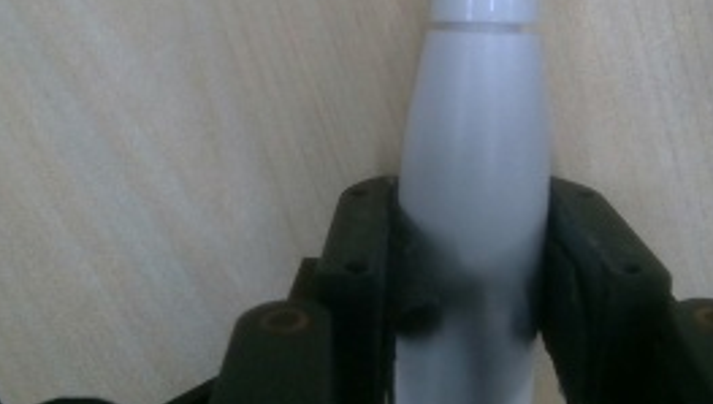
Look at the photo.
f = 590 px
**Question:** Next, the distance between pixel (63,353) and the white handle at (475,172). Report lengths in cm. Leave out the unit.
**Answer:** 9.8

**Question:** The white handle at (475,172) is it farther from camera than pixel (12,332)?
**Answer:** no

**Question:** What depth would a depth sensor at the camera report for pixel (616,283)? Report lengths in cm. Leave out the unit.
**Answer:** 6.8

